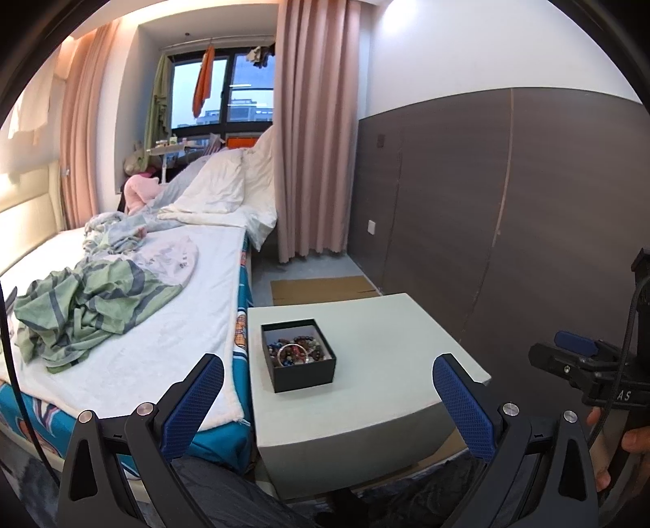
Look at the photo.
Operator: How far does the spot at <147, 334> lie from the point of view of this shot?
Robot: 0.444 meters
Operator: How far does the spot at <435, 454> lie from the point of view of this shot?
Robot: 0.638 meters
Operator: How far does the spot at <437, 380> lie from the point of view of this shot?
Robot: 0.103 meters
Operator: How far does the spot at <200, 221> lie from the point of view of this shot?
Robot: 1.267 meters
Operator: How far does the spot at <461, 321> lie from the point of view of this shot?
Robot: 0.929 meters
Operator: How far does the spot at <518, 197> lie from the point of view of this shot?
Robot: 0.602 meters
